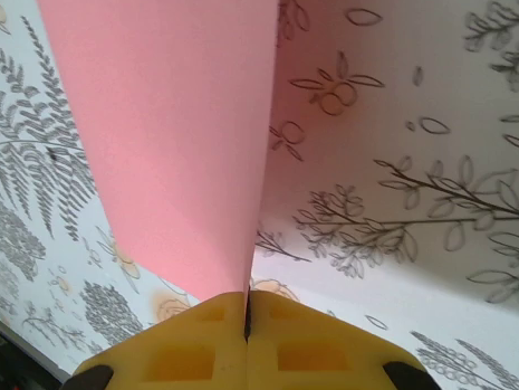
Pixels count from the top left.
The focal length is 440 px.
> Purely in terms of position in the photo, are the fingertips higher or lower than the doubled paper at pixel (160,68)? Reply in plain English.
In the photo, the fingertips appear lower than the doubled paper at pixel (160,68).
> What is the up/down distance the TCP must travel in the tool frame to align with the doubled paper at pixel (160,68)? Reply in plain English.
It's 43 mm up.
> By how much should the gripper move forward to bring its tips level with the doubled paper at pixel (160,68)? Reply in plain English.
37 mm forward.
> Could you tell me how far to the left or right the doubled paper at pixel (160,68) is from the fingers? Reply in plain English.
Estimate: 21 mm to the left.
